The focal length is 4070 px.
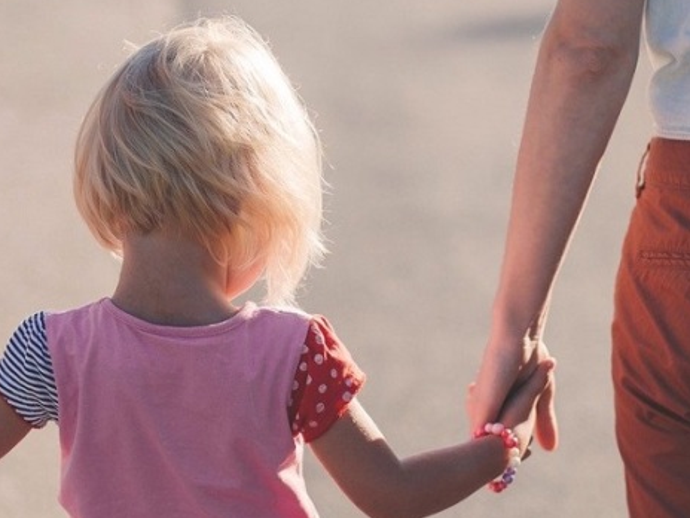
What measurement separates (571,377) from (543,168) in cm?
642

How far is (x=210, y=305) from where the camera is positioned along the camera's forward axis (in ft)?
17.0

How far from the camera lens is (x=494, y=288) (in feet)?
45.1

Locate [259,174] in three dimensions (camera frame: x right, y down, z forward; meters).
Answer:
(-0.11, -0.11, 5.19)

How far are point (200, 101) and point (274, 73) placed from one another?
0.27 meters

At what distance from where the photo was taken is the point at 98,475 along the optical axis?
516 cm

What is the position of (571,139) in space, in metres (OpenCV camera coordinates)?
(0.33, -0.17, 5.93)

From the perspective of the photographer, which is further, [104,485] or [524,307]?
[524,307]

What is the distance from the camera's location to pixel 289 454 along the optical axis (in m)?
5.13

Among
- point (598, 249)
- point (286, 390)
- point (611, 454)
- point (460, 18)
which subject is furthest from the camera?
point (460, 18)

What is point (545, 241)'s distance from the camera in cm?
606

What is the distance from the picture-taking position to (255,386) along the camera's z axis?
16.6ft

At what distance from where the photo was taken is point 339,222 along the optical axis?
1506cm

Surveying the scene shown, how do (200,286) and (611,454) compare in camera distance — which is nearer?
(200,286)

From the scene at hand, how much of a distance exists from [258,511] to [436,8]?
18.7 m

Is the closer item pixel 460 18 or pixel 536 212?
pixel 536 212

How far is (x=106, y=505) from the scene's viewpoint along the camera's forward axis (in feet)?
17.0

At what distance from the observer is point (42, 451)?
1141cm

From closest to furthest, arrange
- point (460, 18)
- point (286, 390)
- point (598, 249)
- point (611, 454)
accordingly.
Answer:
point (286, 390) < point (611, 454) < point (598, 249) < point (460, 18)

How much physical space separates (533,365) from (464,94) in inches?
516

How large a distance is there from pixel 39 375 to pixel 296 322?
0.34 meters

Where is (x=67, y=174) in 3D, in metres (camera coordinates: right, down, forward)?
(-1.14, -0.34, 16.67)

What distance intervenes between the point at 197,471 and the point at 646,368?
0.79m
